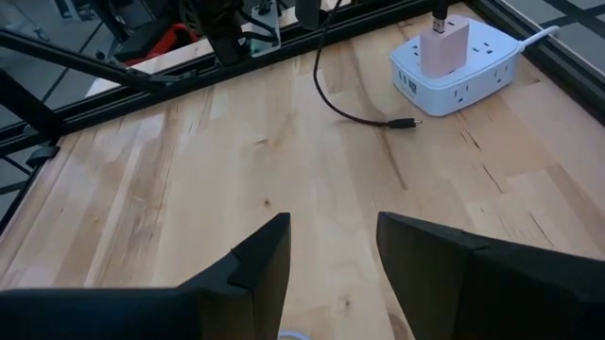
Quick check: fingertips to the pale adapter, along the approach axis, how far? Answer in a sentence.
The forward offset of the pale adapter from the gripper's fingertips along the gripper's pointing direction is 21.7 cm.
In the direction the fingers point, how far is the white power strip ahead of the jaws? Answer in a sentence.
Counting only the direction the gripper points, the white power strip is ahead of the jaw tips by 23.2 cm.
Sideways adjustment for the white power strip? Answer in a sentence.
The TCP must translate sideways to align with the white power strip, by 14.3 cm right.
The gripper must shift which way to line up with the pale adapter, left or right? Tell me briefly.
Measured against the claw, the pale adapter lies right.
